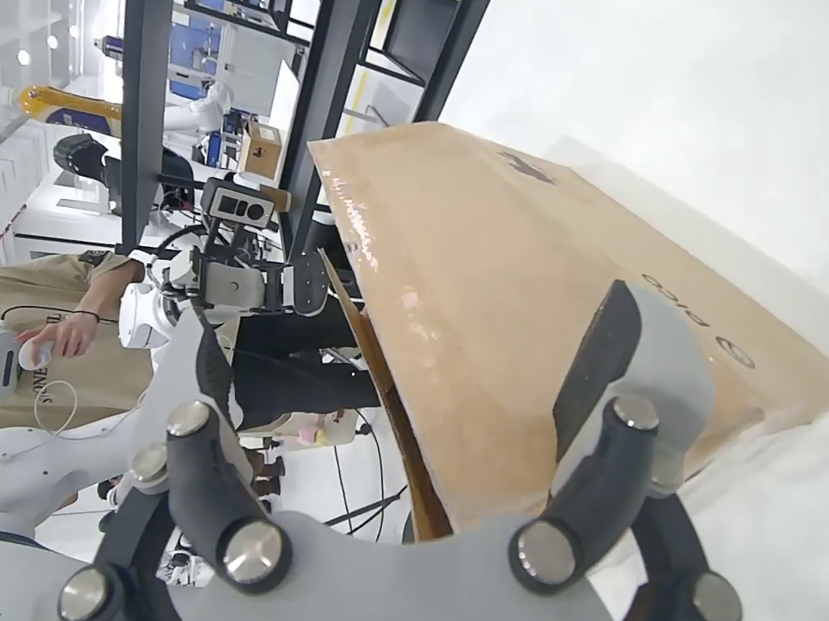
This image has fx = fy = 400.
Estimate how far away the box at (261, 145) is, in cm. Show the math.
True size ~ 20.8 cm
Endpoints: (254, 174), (267, 126)
Size in the image = sqrt((267 - 254)**2 + (174 - 126)**2) = 50 px
Depth = focal length * true size / size in the image = 400 * 20.8 / 50 = 166.4 cm
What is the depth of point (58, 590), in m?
0.358
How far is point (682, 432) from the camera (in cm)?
7.4
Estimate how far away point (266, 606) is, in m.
0.052
